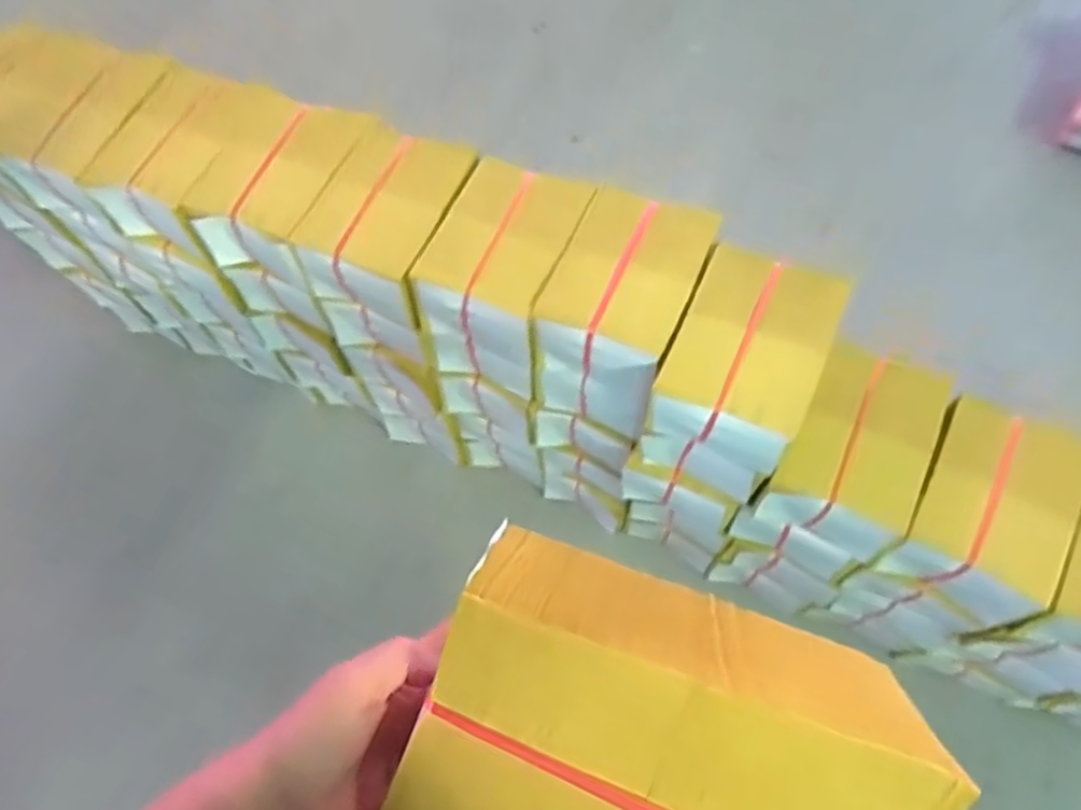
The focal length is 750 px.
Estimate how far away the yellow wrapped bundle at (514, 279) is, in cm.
101.6
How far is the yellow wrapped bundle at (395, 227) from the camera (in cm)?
99.5
